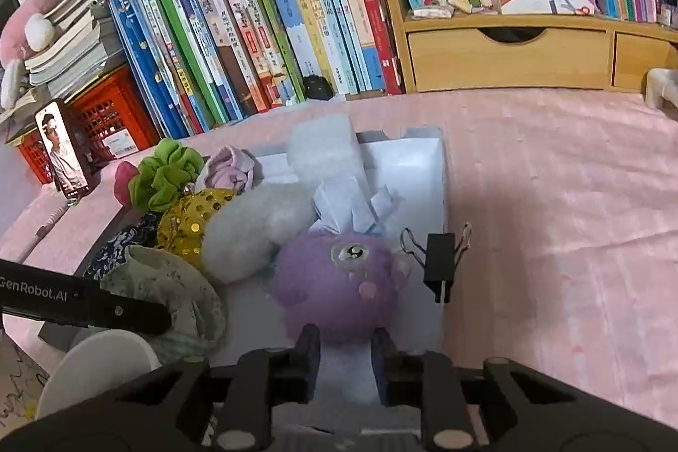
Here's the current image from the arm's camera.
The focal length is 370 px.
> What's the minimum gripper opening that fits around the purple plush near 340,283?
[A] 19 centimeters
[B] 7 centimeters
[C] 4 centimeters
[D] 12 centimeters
B
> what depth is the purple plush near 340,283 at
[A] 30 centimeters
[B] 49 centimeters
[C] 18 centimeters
C
